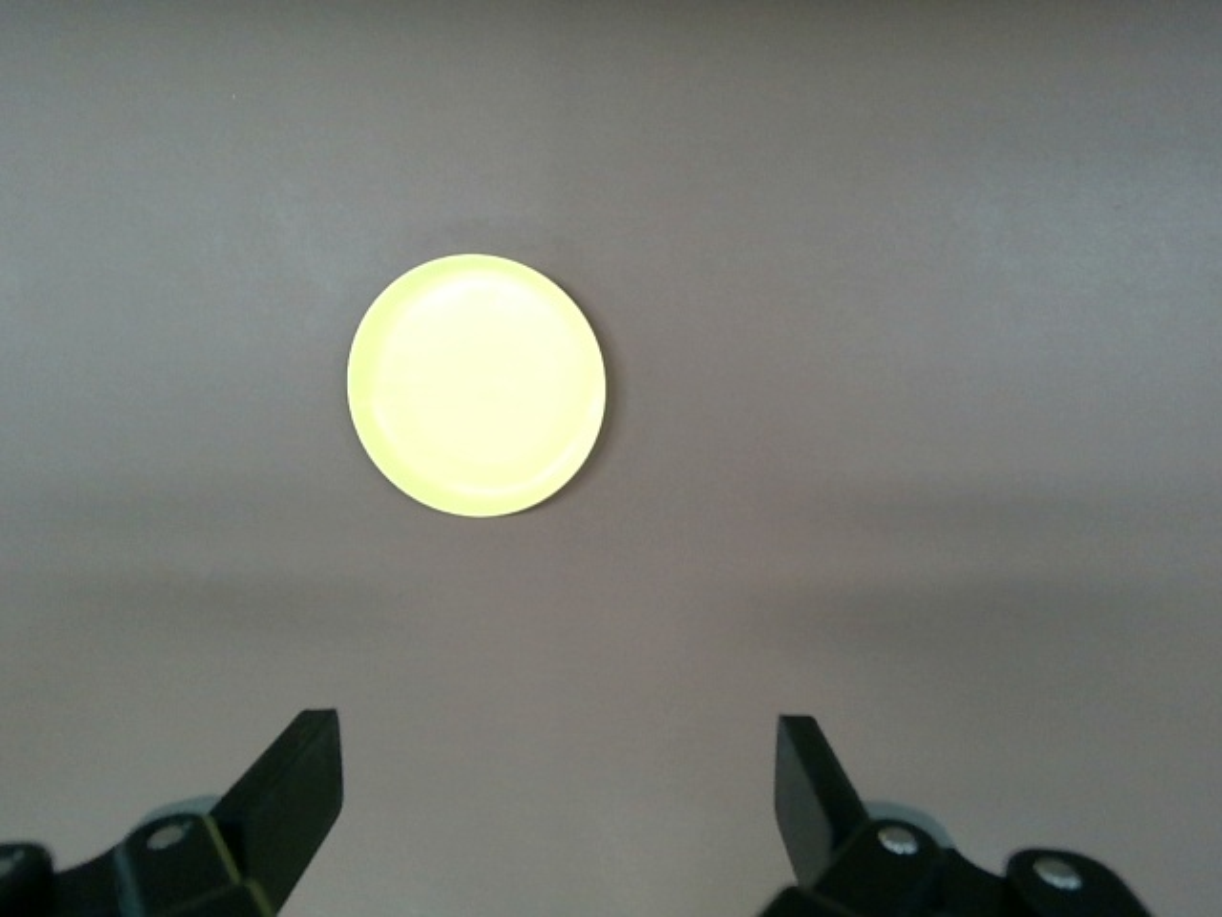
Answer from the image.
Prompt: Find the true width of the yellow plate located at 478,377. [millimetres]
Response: 184 mm

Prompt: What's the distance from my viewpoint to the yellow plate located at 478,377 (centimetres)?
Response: 53.5 cm

